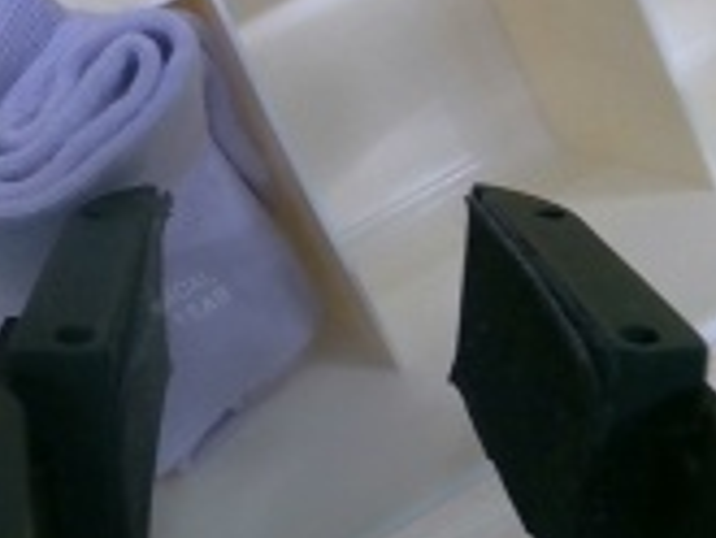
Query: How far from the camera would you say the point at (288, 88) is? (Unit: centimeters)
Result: Roughly 17.8 centimeters from the viewpoint.
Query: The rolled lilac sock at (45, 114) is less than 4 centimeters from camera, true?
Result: no
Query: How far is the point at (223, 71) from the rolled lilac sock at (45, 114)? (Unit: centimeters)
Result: About 4.0 centimeters.
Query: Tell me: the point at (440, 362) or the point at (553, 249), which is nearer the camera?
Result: The point at (553, 249), it seems.
